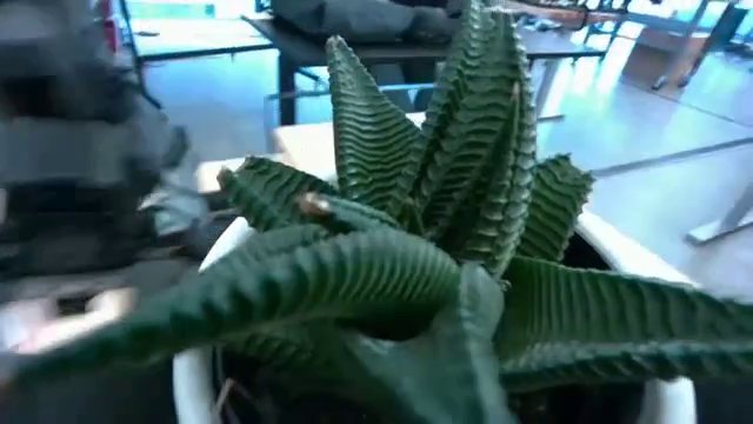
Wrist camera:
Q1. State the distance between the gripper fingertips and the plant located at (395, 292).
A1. Approximately 4.9 centimeters.

